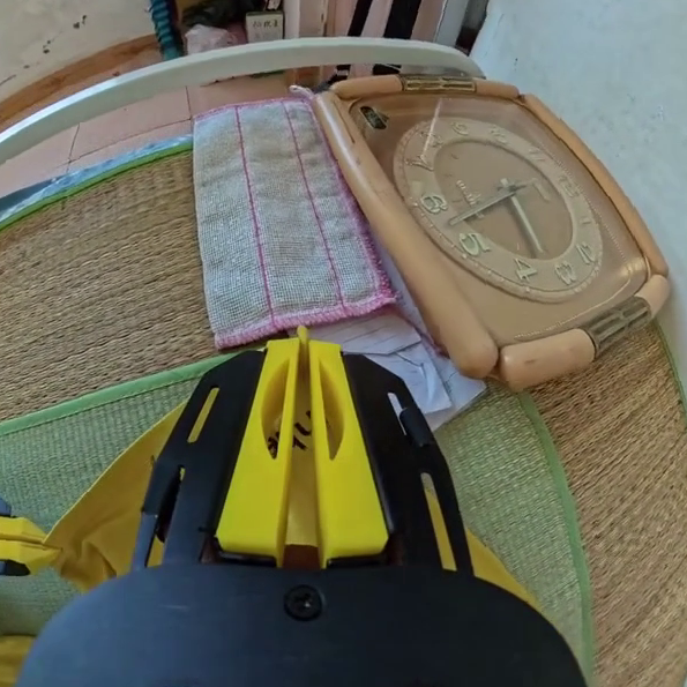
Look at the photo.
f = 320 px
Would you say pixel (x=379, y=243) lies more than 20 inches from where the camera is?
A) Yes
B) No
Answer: B) No
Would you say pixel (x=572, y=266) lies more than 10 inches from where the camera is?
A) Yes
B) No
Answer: A) Yes
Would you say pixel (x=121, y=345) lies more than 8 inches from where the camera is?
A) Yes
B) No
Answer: A) Yes
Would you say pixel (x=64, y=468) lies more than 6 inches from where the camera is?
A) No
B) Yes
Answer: B) Yes
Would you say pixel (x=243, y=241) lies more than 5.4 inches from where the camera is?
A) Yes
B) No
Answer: A) Yes
